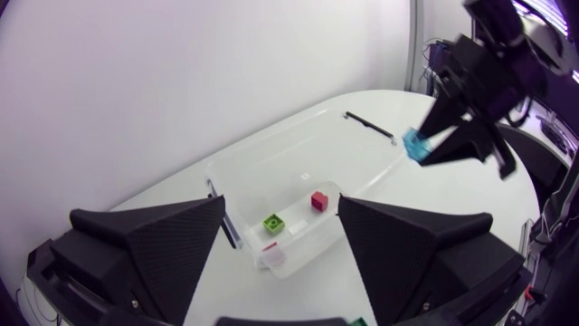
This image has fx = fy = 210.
- What's the camera's distance to the point at [330, 105] (centimeters)?
- 79 cm
- Find the distance between the point at [173, 129] and the camera. Report lengths in centimeters.
- 52 cm
- What's the depth to the point at [153, 153] (centimeters)?
- 51 cm
